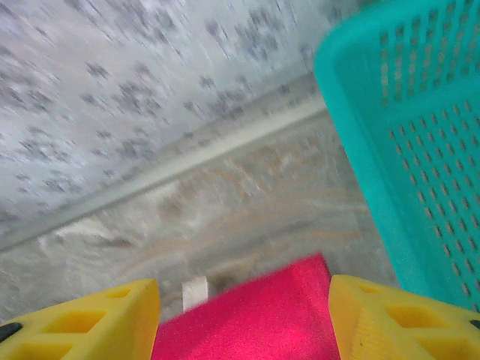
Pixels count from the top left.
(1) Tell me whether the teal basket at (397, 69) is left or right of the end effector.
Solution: right
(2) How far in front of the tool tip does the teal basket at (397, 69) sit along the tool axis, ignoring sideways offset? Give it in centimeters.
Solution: 17.1 cm
